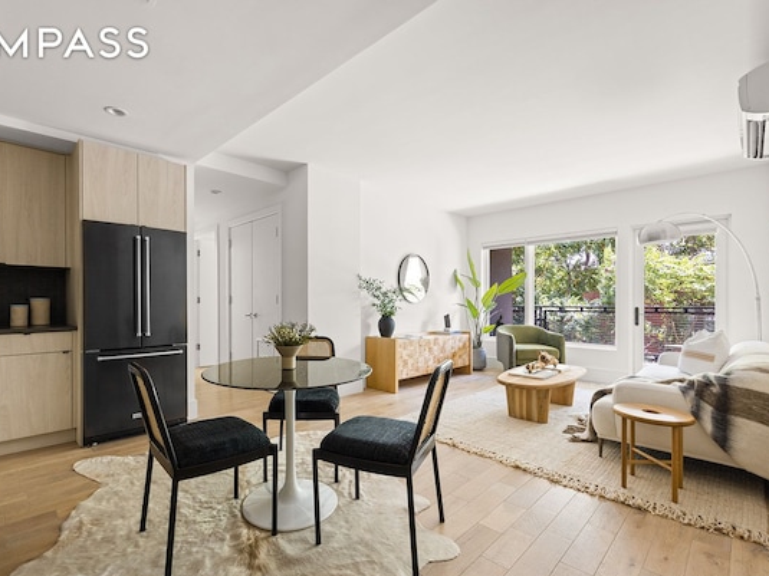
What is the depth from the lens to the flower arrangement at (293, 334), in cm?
211.9
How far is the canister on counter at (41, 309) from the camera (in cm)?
330.7
